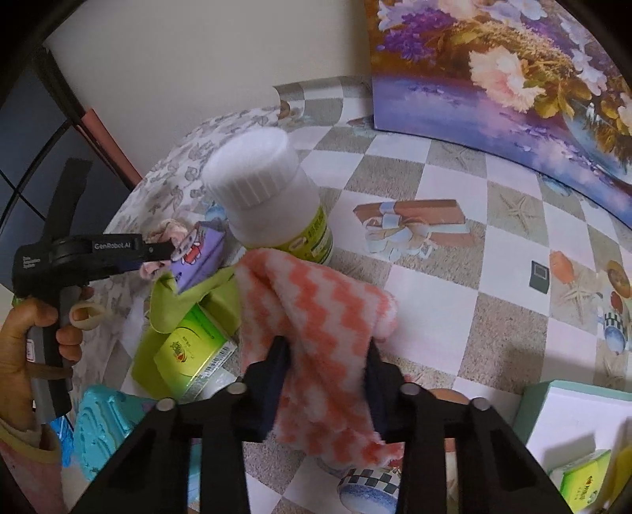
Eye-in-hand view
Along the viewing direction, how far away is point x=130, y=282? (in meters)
0.249
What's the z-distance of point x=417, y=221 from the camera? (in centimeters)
18.4
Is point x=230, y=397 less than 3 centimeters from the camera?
No.
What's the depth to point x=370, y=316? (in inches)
4.4
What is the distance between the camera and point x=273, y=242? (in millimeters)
132
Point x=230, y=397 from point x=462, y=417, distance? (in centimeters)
8.2
